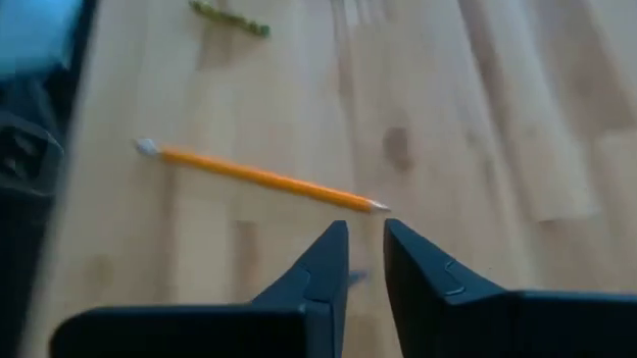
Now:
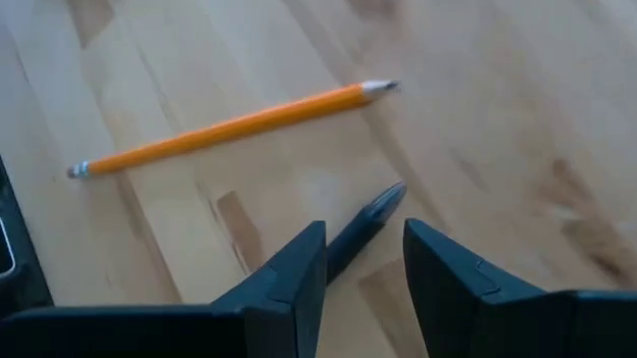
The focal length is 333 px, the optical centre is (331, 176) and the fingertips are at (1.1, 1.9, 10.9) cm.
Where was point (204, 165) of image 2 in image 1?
[245, 195]
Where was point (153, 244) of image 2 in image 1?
[173, 230]
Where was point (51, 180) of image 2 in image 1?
[119, 142]
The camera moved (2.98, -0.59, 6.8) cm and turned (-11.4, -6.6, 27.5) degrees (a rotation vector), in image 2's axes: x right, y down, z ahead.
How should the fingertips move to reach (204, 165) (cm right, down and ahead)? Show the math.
Same point in image 1: (245, 195)
Lens distortion: small
With the camera's turn undone = (245, 195) rotated by (11.4, 6.6, -27.5) degrees = (286, 159)
Shift in x = 286 - 204 = 82 px
Pixels from centre = 286 - 331 = -45 px
Depth = (focal length · move right - pixels from centre · move ahead) / shift = (333 · 2.98 - (-45) · 6.8) / 82 = (992.34 - (-306)) / 82 = 1298.34 / 82 = 15.8 cm
Right of the camera = (x - centre x) · depth / focal length = (204 - 331) · 15.8 / 333 = -6.0 cm
Down from the camera = (y - centre y) · depth / focal length = (165 - 176) · 15.8 / 333 = -0.5 cm
Offset = (right, down, depth) - fingertips = (-6.0, -0.5, 15.8) - (1.1, 1.9, 10.9) = (-7.1, -2.4, 4.9) cm
Would the fingertips close on that exact spot? no
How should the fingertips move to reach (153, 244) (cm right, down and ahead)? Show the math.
Same point in image 1: (173, 230)
Lens distortion: small
With the camera's turn undone = (173, 230) rotated by (11.4, 6.6, -27.5) degrees = (245, 218)
Shift in x = 245 - 153 = 92 px
Pixels from centre = 245 - 331 = -86 px
Depth = (focal length · move right - pixels from centre · move ahead) / shift = (333 · 2.98 - (-86) · 6.8) / 92 = (992.34 - (-584.8)) / 92 = 1577.14 / 92 = 17.1 cm
Right of the camera = (x - centre x) · depth / focal length = (153 - 331) · 17.1 / 333 = -9.1 cm
Down from the camera = (y - centre y) · depth / focal length = (244 - 176) · 17.1 / 333 = 3.5 cm
Offset = (right, down, depth) - fingertips = (-9.1, 3.5, 17.1) - (1.1, 1.9, 10.9) = (-10.2, 1.6, 6.2) cm
Would the fingertips close on that exact spot? no
